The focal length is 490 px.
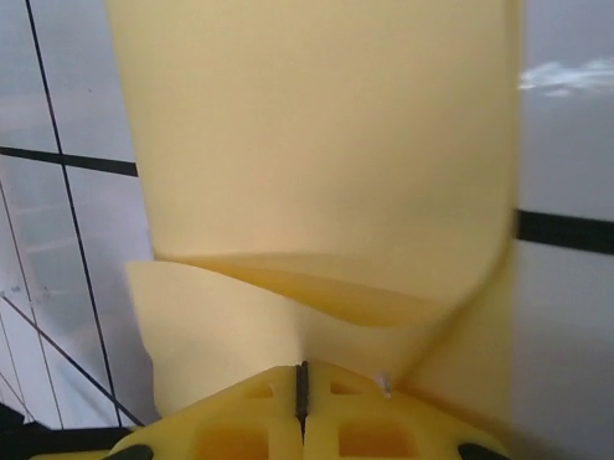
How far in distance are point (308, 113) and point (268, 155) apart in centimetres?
1.3

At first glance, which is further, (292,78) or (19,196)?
(19,196)

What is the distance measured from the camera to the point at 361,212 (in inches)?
3.08

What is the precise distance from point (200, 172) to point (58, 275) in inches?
5.35

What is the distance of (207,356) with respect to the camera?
12.5cm

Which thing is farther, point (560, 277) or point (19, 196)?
point (19, 196)

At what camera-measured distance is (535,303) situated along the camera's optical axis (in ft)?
0.20

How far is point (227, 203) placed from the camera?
0.340 feet

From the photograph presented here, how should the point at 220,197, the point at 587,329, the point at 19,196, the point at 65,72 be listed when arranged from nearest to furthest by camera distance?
the point at 587,329, the point at 220,197, the point at 65,72, the point at 19,196

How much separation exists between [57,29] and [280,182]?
0.10 m

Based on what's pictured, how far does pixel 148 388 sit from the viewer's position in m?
0.17

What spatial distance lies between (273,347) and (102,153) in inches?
3.25

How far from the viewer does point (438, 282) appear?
7.1 centimetres

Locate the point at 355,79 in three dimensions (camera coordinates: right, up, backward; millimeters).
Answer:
(7, 22, -72)

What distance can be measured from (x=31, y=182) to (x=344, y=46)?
0.18 metres

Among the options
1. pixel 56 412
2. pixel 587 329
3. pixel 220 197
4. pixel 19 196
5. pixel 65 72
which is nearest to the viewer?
pixel 587 329

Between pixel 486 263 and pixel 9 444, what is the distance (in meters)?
0.13

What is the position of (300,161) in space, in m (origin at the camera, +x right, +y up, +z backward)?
(-0.001, 0.012, -0.085)

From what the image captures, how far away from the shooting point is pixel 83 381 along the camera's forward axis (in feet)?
0.74

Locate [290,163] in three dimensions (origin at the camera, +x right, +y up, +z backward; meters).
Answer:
(-0.003, 0.012, -0.086)

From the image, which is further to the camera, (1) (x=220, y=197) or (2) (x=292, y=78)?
(1) (x=220, y=197)

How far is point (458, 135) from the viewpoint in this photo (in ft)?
0.21

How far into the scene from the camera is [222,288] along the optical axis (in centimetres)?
11.1
